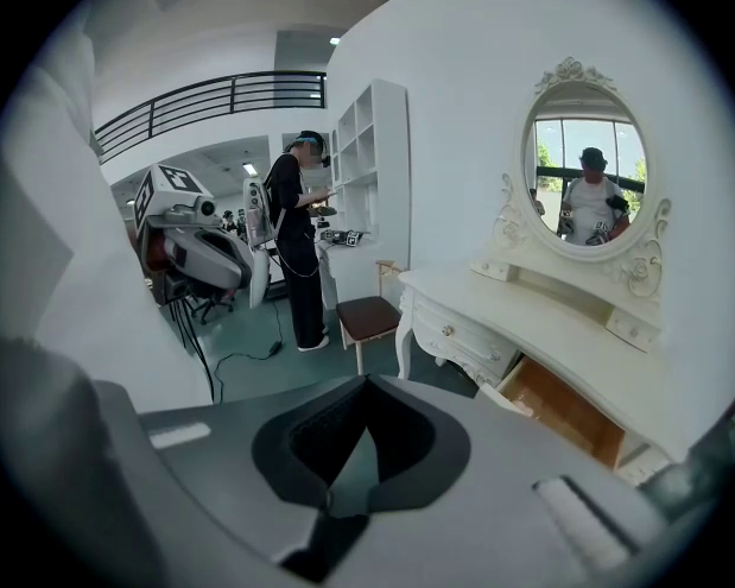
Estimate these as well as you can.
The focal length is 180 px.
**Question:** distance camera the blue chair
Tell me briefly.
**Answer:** I don't see a blue chair.

